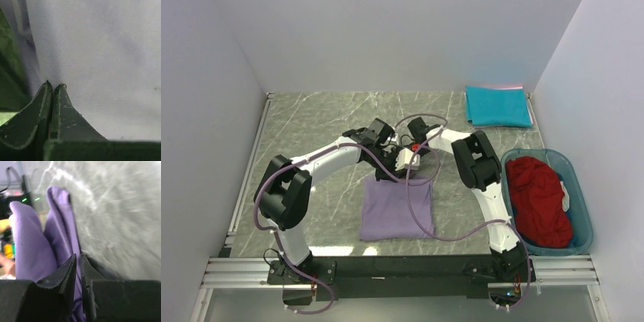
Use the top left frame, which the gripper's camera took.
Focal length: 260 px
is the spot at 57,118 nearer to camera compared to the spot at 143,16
yes
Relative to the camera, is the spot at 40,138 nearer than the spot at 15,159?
no
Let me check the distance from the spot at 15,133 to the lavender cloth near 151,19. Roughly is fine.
approx. 16 centimeters
